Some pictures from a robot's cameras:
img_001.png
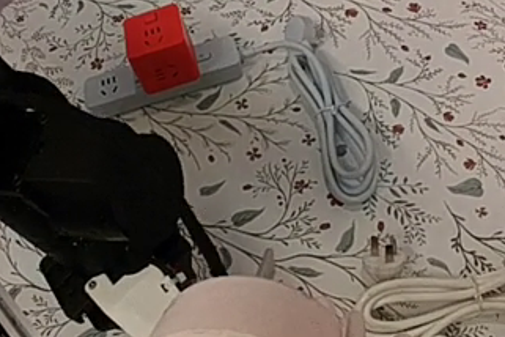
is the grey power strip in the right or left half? left
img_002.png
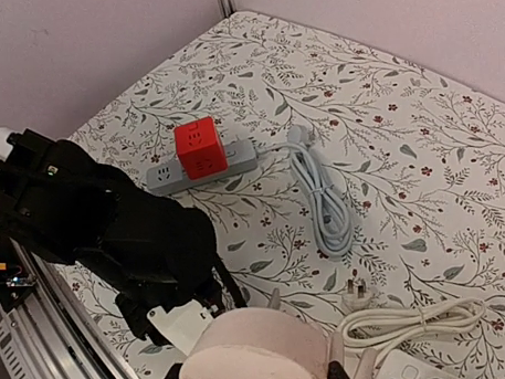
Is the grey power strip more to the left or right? left
